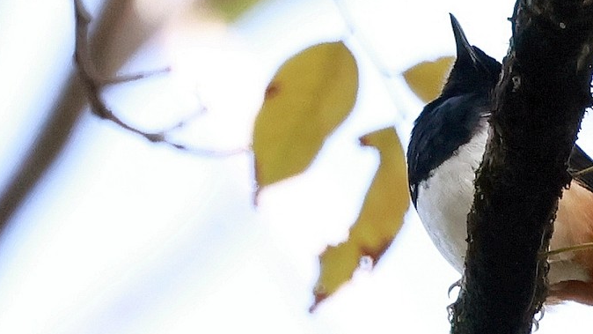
how far between the yellow leaf at [369, 218] and the bird at [588, 268]
Roughly is fine.
13 centimeters

Order the bird at [588, 268] and the yellow leaf at [369, 218] by distance to the camera: which is closest?
the yellow leaf

How far away does the spot at [492, 210] sit from the point where this was shot? Roughly is fine.
42 centimeters

